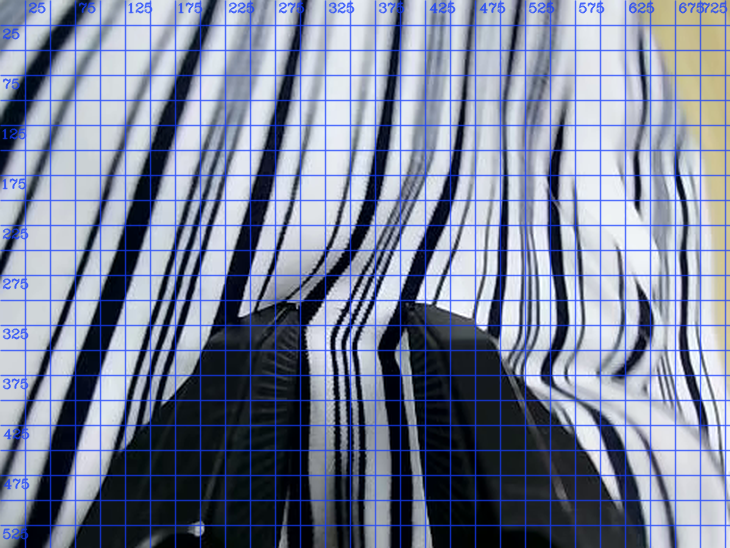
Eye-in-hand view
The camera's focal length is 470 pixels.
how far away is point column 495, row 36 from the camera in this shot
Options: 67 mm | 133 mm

133 mm

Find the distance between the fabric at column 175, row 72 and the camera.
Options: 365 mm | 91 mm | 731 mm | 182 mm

91 mm

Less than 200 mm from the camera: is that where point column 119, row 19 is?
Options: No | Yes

Yes

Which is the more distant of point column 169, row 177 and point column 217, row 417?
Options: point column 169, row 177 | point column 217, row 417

point column 169, row 177

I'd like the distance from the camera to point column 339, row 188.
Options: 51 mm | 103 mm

103 mm

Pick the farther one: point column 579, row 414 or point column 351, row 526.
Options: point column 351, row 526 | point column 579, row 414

point column 579, row 414

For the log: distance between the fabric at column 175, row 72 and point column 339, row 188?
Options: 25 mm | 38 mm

38 mm

